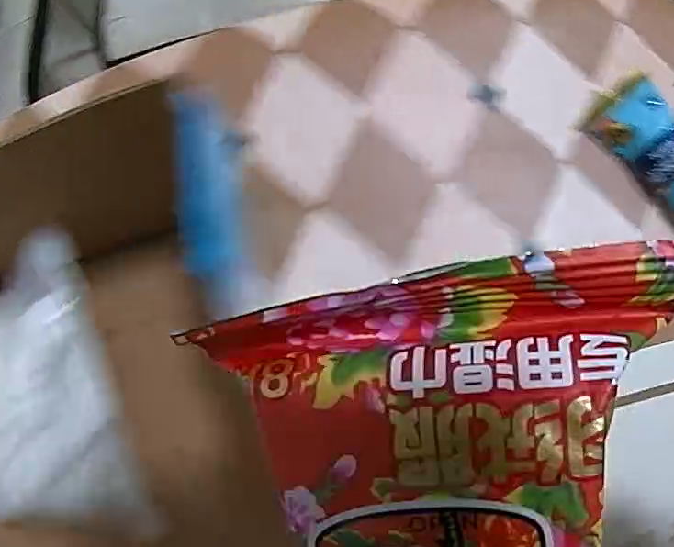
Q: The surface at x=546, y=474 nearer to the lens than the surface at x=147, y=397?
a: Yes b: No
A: a
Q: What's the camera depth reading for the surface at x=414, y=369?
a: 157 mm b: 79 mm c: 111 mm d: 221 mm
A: b
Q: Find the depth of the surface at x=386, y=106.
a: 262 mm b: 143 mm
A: a
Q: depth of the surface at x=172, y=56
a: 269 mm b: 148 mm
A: a
